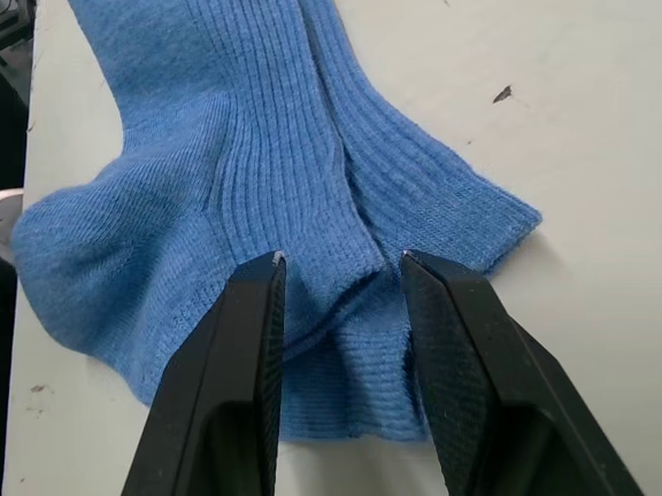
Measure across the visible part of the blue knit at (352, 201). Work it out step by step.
Real span ~ 10.8 cm
Edge pixels: (116, 160), (528, 233)
Span in pixels = sqrt((528 - 116)**2 + (233 - 160)**2) = 418 px
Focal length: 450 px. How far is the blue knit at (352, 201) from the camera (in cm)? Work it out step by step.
Distance from the camera = focal length * real span / span in pixels = 450 * 10.8 / 418 = 11.6 cm
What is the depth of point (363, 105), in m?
0.124
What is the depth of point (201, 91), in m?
0.143
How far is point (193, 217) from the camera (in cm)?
11.9
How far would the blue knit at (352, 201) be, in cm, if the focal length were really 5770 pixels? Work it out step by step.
Distance from the camera = focal length * real span / span in pixels = 5770 * 10.8 / 418 = 149.1 cm
